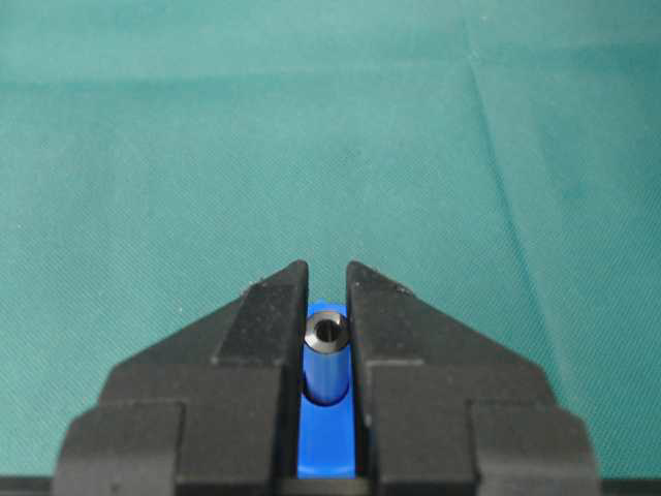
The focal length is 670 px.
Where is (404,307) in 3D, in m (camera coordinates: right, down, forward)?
(0.014, 0.009, 0.120)

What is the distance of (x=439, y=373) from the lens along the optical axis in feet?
0.305

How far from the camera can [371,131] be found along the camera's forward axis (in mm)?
288

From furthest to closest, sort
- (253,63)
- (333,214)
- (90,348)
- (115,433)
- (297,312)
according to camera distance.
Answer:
(253,63) → (333,214) → (90,348) → (297,312) → (115,433)

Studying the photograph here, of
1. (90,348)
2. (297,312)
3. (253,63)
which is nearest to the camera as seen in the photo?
(297,312)

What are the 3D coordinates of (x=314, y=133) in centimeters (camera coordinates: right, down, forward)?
(-0.5, -5.3, 28.6)

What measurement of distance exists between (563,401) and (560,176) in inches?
3.81

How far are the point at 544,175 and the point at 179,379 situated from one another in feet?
0.738

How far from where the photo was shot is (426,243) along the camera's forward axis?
262mm

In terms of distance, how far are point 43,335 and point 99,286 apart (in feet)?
0.084

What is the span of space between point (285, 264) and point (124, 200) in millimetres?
71

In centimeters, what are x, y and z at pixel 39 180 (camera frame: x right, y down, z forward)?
(-11.6, -3.1, 27.2)

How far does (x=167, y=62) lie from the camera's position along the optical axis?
0.998ft

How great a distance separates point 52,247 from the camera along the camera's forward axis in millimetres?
257

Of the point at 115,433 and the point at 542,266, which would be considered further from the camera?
the point at 542,266

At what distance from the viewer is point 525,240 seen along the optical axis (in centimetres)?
26.3

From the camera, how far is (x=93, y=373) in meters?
0.234

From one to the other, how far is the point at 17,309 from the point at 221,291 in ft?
0.243

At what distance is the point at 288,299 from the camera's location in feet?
0.407

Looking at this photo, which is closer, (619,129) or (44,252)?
(44,252)

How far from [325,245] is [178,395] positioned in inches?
7.00

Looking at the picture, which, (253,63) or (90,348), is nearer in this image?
(90,348)

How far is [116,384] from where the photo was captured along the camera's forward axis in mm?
87
